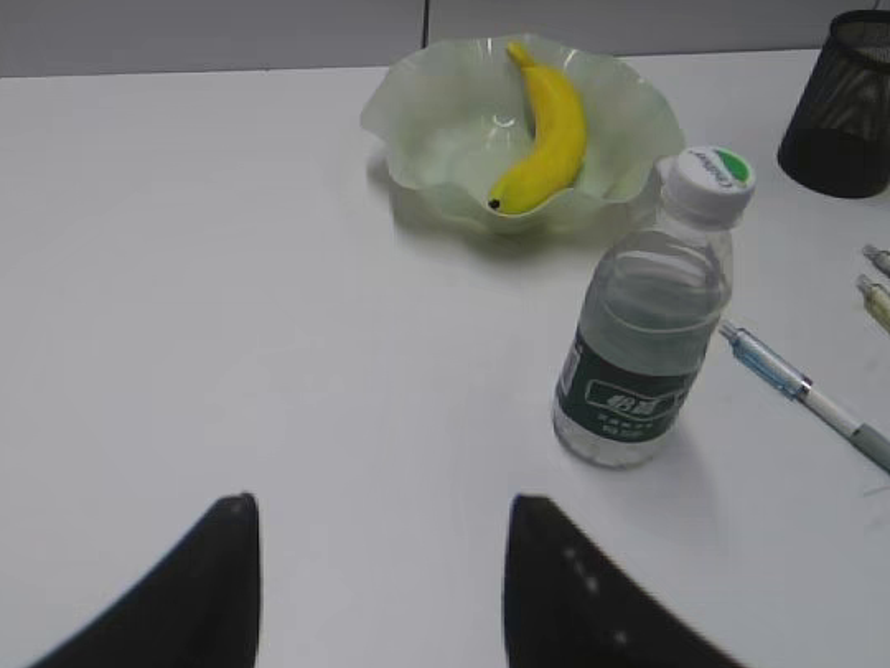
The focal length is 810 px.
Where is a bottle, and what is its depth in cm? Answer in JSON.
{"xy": [646, 325], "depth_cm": 34.6}
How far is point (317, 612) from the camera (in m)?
0.368
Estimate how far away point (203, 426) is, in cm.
44.0
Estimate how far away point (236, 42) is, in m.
0.683
